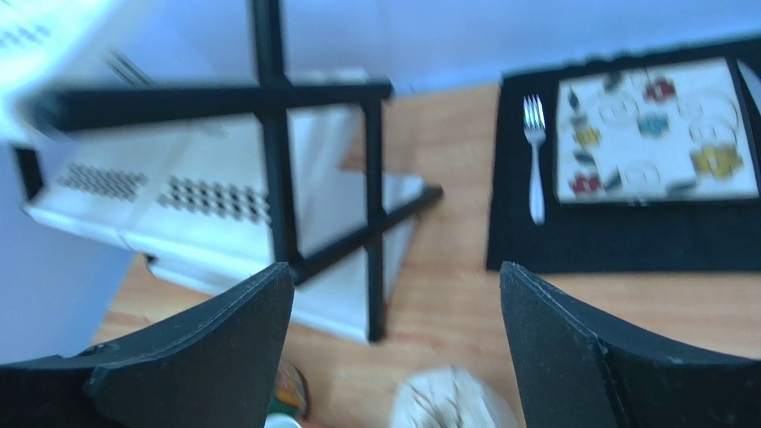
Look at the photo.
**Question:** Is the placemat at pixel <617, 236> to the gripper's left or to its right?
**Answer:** right

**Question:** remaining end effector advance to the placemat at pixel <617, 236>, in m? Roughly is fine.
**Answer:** around 0.21 m

